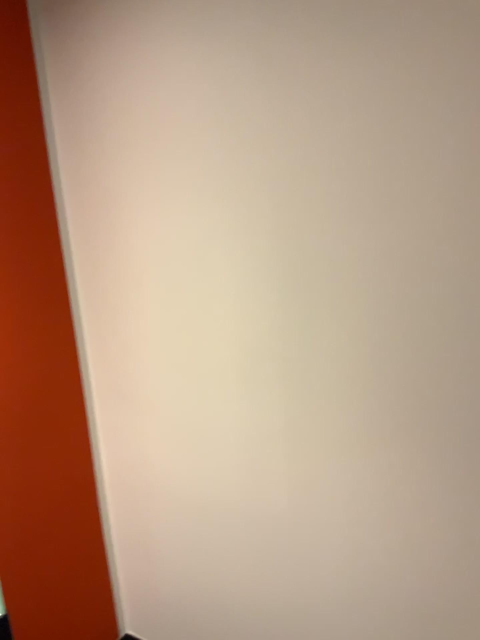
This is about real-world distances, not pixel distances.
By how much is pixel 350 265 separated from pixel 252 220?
249 millimetres

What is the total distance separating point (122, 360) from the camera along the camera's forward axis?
4.90 feet

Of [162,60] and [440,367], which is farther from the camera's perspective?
[162,60]

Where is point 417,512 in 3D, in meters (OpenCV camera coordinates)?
(0.38, 0.42, 1.12)

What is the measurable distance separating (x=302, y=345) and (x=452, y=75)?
600 mm

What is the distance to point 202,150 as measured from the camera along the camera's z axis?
123 cm

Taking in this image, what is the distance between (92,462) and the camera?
5.35 ft

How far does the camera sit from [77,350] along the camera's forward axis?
1.58 m

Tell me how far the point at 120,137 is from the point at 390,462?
1.01m

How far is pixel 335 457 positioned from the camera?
1195 mm

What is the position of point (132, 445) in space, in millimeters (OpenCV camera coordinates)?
(-310, 384, 1541)

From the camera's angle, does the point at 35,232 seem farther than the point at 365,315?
Yes

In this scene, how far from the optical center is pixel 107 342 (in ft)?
4.96

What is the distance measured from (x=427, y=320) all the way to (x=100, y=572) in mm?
1305

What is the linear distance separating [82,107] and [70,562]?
1.29 metres

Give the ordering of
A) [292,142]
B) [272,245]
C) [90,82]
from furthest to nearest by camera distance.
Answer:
1. [90,82]
2. [272,245]
3. [292,142]

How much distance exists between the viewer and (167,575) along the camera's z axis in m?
1.57

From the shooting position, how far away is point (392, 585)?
1179mm

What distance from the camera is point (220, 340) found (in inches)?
51.3

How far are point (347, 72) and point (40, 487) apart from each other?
1293 mm

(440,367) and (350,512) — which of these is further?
(350,512)

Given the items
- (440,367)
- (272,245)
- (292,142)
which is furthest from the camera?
(272,245)

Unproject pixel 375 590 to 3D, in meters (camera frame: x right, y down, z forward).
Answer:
(0.31, 0.63, 1.21)
